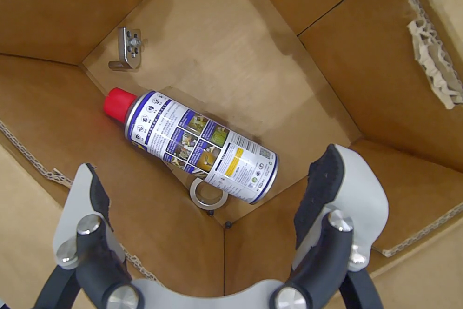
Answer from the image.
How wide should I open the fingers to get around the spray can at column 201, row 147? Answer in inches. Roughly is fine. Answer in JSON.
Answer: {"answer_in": 2}
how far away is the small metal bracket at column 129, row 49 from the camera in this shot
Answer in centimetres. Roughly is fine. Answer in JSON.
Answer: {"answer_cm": 24}
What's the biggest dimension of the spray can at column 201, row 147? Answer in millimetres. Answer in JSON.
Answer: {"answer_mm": 193}
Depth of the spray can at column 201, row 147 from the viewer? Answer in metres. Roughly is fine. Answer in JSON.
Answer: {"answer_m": 0.22}
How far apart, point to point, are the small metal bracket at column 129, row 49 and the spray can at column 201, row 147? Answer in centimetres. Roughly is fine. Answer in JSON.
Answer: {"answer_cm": 14}
